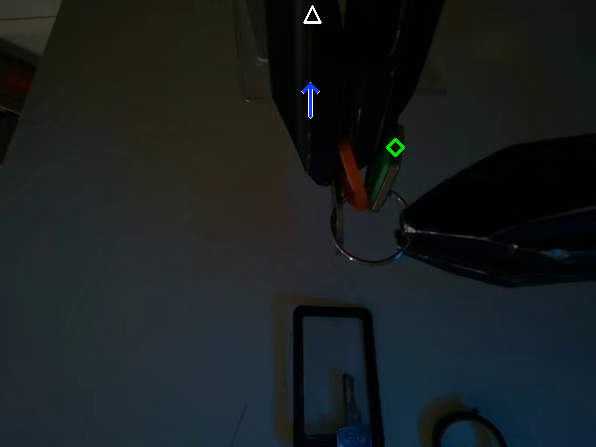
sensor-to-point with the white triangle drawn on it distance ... 0.063 m
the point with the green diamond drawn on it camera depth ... 0.080 m
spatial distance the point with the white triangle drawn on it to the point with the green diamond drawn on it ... 0.031 m
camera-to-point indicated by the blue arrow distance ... 0.069 m
